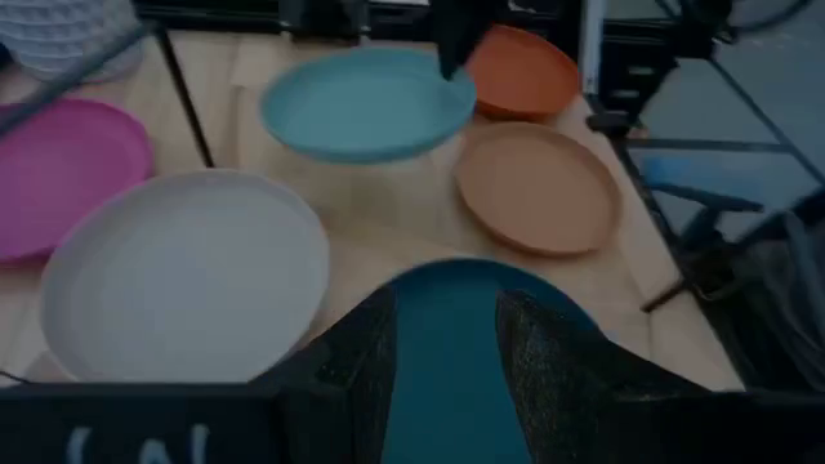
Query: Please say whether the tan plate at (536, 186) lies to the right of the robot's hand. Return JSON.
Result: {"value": true}
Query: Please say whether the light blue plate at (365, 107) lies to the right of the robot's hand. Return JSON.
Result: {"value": false}
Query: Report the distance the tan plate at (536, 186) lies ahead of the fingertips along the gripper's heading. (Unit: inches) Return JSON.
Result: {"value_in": 14.5}
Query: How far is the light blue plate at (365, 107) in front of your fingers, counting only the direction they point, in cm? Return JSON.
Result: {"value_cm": 29.8}
